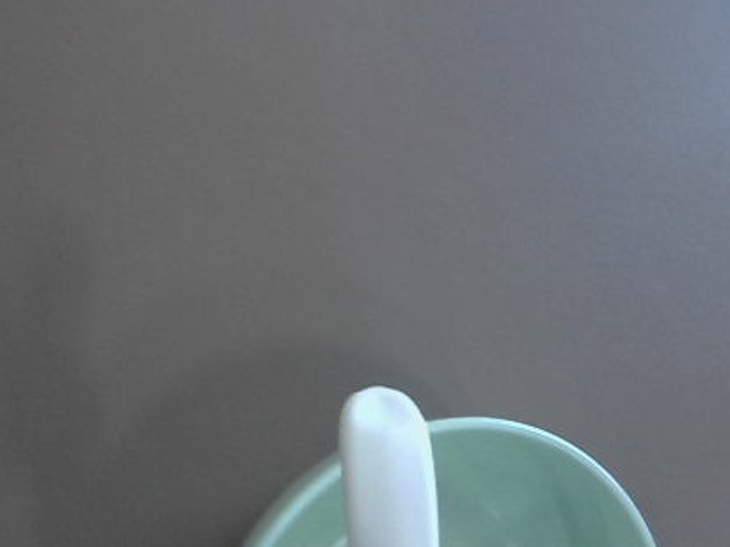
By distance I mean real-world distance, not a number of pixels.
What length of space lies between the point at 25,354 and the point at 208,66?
101 mm

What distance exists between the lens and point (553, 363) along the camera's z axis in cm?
28.7

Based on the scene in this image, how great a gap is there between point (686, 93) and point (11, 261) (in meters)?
0.245

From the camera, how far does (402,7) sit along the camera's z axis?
10.83 inches

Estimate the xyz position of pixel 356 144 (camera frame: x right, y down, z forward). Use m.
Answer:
(-0.003, -0.042, 0.267)

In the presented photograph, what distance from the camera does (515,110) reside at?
288 mm

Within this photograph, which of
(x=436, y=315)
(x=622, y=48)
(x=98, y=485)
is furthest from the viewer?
(x=622, y=48)

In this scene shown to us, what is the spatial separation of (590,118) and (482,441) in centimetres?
12.8

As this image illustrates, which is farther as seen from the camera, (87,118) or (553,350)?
(553,350)

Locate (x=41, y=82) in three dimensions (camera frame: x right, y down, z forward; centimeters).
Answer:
(-9.3, -5.5, 23.5)

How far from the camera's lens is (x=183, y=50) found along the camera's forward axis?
24.9 centimetres

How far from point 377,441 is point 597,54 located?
21.3 centimetres

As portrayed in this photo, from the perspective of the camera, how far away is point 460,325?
276mm

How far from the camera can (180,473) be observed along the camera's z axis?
24.2cm

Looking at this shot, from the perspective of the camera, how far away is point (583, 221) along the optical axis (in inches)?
11.62

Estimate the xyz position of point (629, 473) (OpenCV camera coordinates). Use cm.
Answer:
(9.3, 7.0, 29.5)

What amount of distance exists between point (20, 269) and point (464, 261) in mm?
139

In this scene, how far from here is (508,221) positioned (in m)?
0.285

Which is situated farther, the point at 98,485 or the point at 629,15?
the point at 629,15

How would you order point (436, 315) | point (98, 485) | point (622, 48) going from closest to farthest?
point (98, 485) → point (436, 315) → point (622, 48)

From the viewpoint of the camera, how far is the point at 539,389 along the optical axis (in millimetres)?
284

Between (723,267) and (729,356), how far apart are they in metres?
0.033
